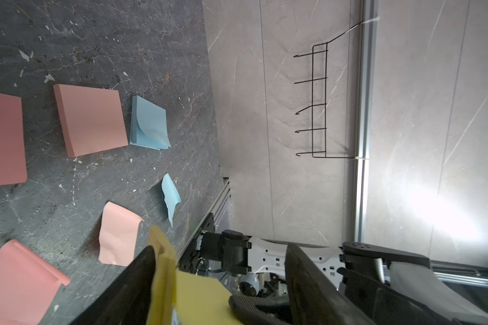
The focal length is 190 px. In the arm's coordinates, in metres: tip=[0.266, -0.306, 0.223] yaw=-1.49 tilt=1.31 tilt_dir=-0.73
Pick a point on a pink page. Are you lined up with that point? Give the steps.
Pink page: at (9, 295)
Spot straight below the gripper: (2, 234)
Gap right in the image ≈ 0.015 m
Gap up in the image ≈ -0.048 m
Image right, in the arm's axes = (cos(yaw), sin(yaw)) = (cos(-1.49), sin(-1.49)) = (0.081, -0.997)
Image up, in the arm's axes = (-sin(yaw), cos(yaw)) = (0.997, 0.081)
Move = gap right · image right + gap up · image up = 0.015 · (0.081, -0.997) + (-0.048) · (0.997, 0.081) = (-0.047, -0.019) m
Target = tip + move = (0.266, -0.306) + (-0.047, -0.019) = (0.219, -0.325) m
Length of the move = √((-0.047)² + (-0.019)²) = 0.051 m
Lined up (within 0.02 m)? 0.051 ≥ 0.02, so no
